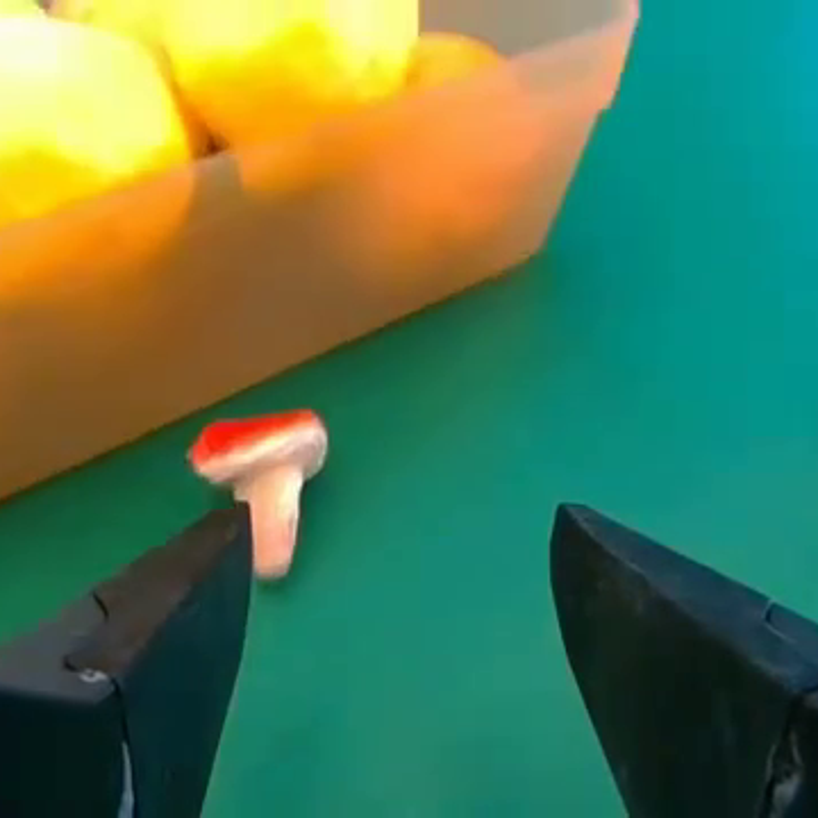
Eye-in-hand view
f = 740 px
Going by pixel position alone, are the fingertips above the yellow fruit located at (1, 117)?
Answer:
No.
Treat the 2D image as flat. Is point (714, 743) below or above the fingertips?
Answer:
Below.
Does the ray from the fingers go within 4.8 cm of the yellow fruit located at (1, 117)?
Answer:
No.
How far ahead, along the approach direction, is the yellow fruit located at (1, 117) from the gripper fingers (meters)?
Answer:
0.032 m.
